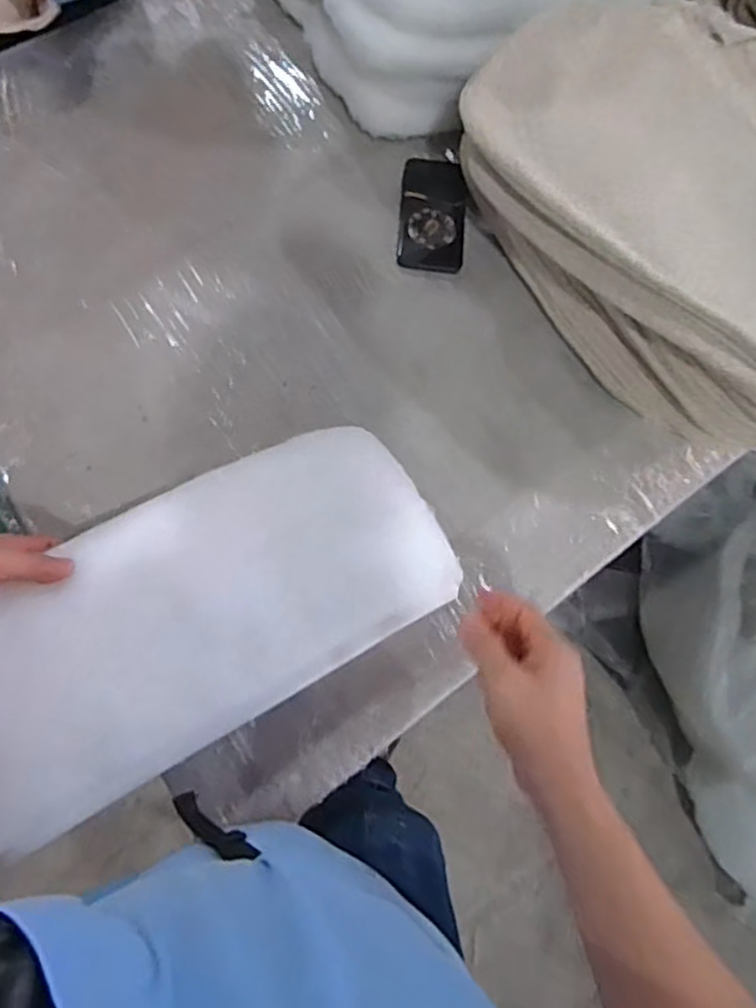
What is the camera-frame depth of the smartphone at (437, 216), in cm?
83.4
